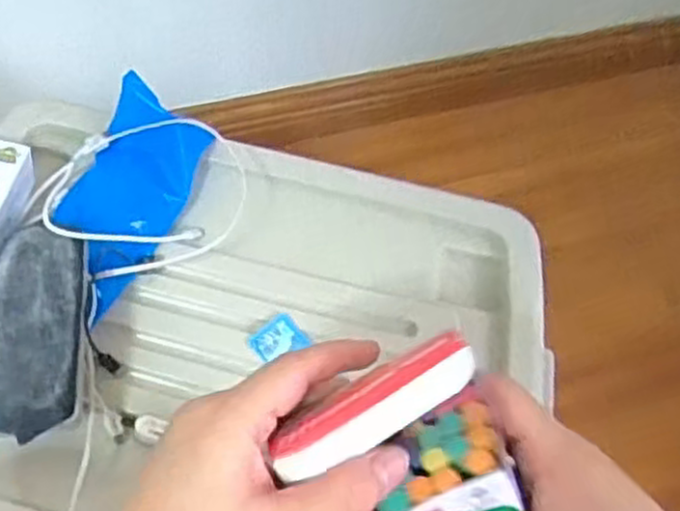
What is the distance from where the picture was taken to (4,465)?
48.7 cm

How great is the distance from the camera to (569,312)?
134.0cm

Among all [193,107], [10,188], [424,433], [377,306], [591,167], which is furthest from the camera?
[591,167]

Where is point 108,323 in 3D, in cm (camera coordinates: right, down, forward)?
(-17.2, 5.0, 55.0)

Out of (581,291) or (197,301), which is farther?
(581,291)

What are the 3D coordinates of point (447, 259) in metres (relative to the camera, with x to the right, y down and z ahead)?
(0.085, 0.003, 0.637)

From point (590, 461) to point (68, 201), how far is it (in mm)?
415

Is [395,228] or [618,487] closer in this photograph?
[618,487]

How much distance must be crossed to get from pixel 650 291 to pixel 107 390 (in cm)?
95.3

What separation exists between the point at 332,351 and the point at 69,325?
230 millimetres

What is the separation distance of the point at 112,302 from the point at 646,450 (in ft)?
3.162

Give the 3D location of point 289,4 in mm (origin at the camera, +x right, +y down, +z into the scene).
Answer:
(-108, -529, 1604)

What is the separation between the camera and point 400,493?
0.310m

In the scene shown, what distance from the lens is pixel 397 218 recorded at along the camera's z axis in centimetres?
64.1

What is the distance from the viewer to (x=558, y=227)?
4.293ft

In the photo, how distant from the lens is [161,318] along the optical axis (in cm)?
56.5

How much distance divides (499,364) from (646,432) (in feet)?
2.465

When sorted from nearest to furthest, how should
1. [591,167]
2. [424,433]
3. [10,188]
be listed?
[424,433]
[10,188]
[591,167]

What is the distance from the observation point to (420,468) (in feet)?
1.043

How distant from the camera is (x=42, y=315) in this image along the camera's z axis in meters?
0.477

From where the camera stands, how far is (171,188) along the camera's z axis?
0.604 meters

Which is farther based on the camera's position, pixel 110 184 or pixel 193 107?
pixel 193 107

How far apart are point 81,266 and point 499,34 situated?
1.219 metres
